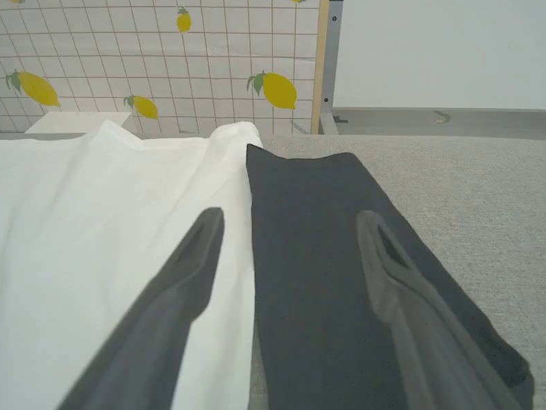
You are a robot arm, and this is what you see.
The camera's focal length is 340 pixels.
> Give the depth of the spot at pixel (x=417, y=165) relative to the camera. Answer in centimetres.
Depth: 28.8 cm.
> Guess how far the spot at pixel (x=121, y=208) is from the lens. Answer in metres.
That's 0.239 m.
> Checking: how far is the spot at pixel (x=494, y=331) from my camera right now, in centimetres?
Around 16.2 cm.
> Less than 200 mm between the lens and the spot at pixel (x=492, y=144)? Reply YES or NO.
NO
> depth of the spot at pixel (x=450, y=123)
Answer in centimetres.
103.8 cm.
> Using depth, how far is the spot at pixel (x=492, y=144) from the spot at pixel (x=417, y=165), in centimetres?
roughly 10.3 cm
